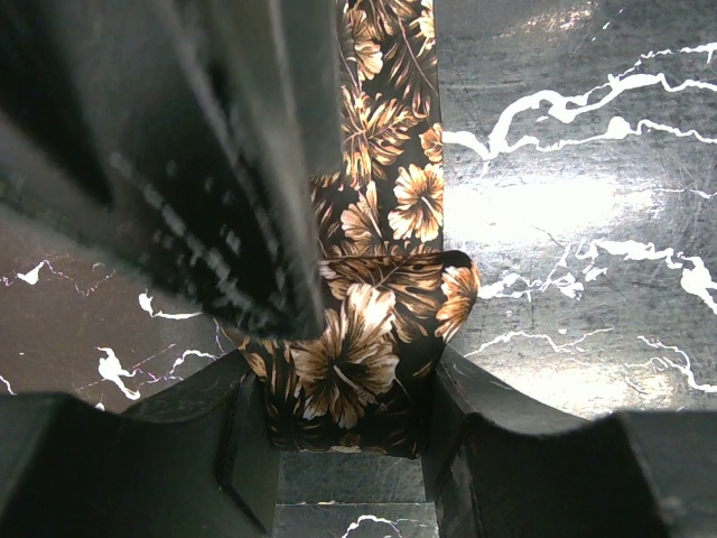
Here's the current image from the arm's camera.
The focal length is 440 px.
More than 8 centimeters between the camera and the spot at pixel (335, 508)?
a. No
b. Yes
b.
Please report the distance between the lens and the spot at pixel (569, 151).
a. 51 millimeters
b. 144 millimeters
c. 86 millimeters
b.
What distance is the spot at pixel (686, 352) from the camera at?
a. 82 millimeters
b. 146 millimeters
b.
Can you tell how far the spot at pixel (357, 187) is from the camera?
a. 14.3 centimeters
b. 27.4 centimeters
a.
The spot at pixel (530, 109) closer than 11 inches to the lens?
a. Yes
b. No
a.
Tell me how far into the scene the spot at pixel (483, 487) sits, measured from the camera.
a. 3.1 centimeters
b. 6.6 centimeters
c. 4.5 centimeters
b.
